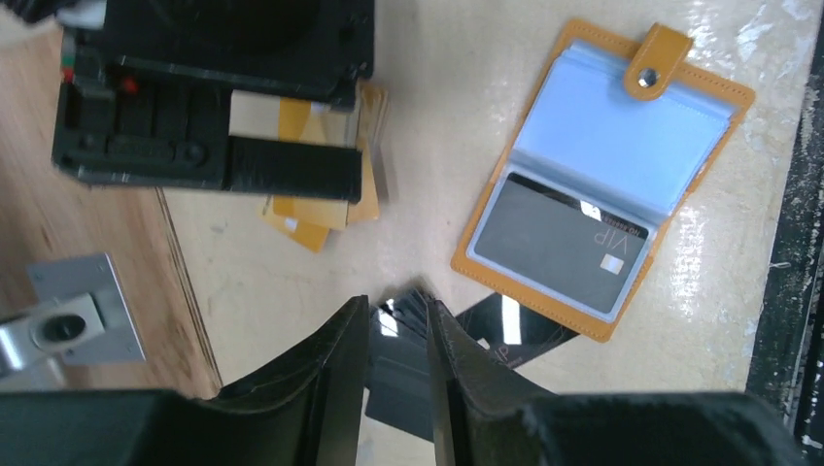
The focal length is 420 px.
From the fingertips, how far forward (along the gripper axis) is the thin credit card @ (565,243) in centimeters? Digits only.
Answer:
7.7
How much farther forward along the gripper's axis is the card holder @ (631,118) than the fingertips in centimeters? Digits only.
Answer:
11.5
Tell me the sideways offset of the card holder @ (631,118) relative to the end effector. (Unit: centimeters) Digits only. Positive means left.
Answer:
-12.3
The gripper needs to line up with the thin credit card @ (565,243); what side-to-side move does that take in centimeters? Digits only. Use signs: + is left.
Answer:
-9.3
